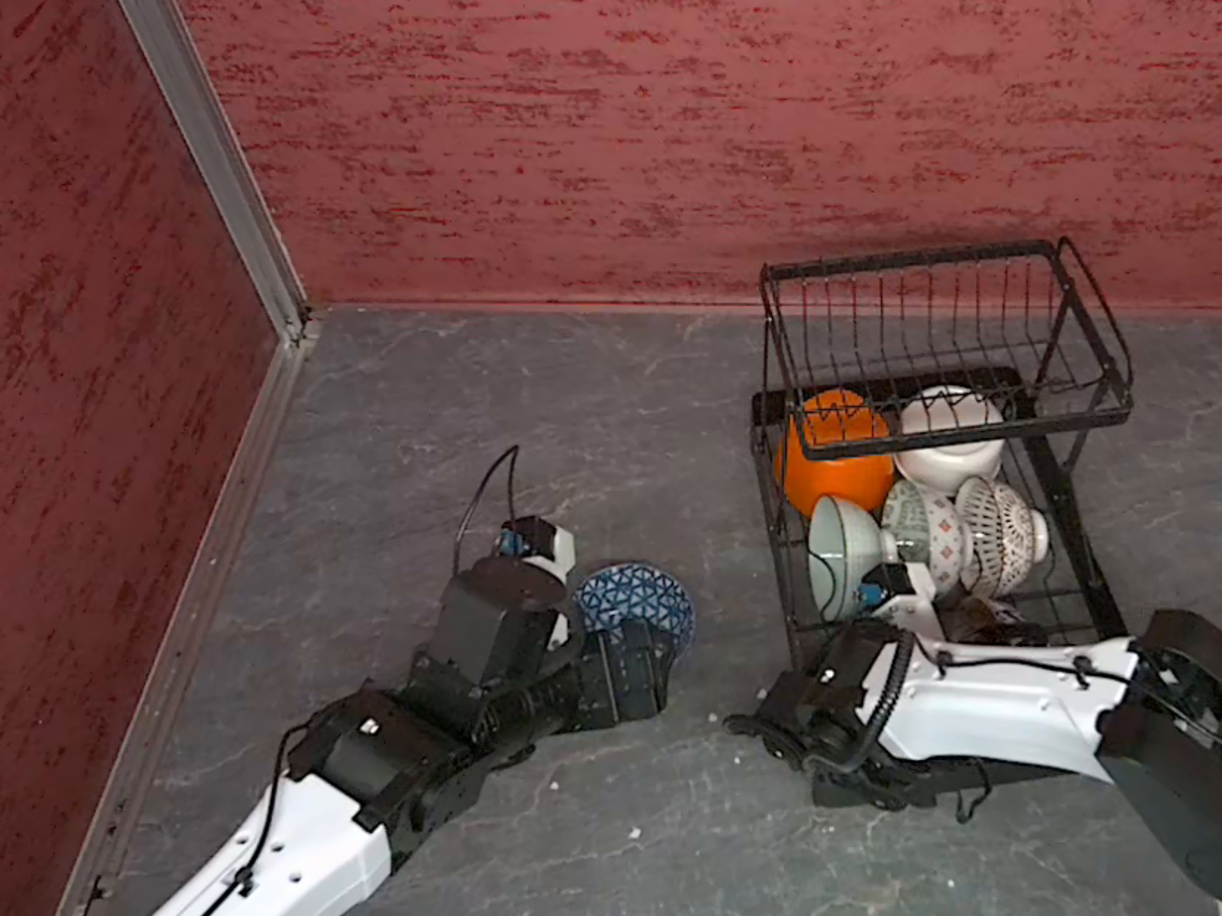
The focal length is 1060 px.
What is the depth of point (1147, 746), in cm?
48.8
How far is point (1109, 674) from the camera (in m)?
0.53
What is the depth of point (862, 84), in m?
1.03
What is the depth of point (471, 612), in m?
0.59
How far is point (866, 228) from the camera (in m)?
1.18
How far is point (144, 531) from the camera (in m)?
1.00
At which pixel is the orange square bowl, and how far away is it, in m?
(868, 484), 1.003 m
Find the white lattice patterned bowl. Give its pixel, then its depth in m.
(1002, 532), 0.922 m
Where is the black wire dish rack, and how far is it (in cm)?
(868, 360), 92.7 cm
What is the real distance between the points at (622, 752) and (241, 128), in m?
0.73
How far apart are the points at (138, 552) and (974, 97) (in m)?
0.90
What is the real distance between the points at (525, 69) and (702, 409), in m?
0.39
